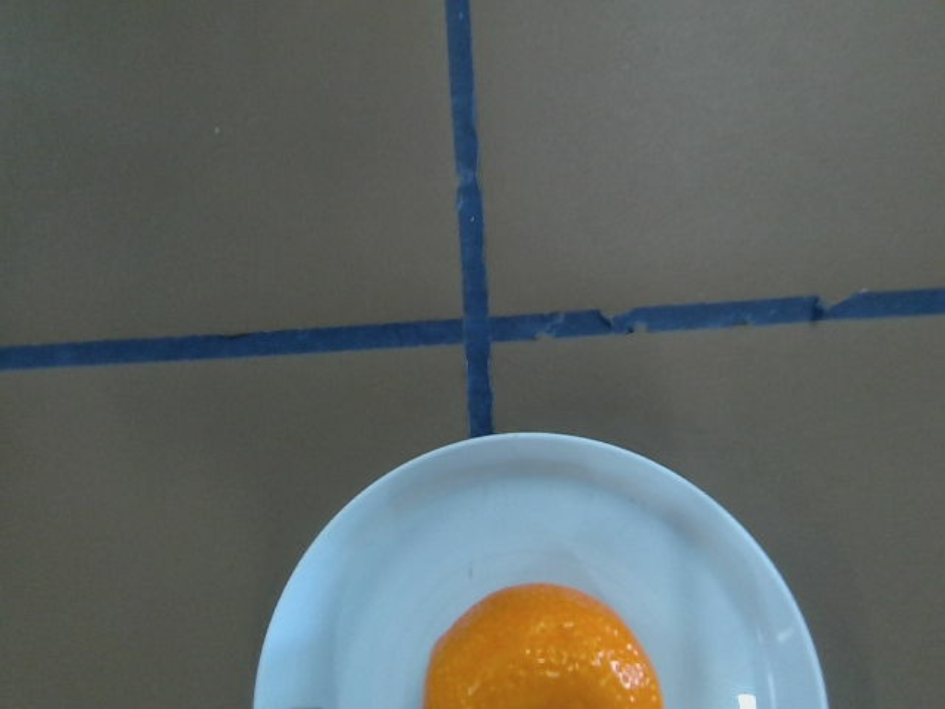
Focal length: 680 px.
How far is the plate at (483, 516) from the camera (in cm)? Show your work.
Physical span ≈ 16.2 cm
Opposite edges: (294, 570), (775, 570)
Span in the image = 775 − 294 = 481 px
Depth = focal length × physical span / span in the image = 680 × 16.2 / 481 = 22.9 cm
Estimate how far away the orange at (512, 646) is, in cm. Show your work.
Physical span ≈ 6.6 cm
Opposite edges: (434, 646), (640, 646)
Span in the image = 640 − 434 = 206 px
Depth = focal length × physical span / span in the image = 680 × 6.6 / 206 = 21.8 cm
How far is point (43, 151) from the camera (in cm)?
28.8
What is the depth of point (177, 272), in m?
0.27
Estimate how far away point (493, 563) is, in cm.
24.4
